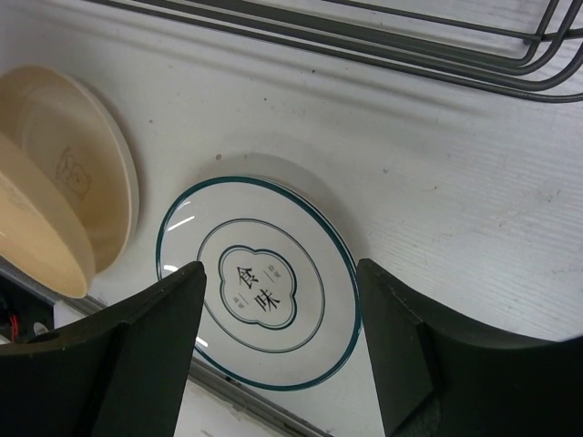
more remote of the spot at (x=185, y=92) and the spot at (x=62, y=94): The spot at (x=62, y=94).
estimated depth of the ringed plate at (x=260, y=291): 11 inches.
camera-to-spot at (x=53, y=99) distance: 13 inches.
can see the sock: No.
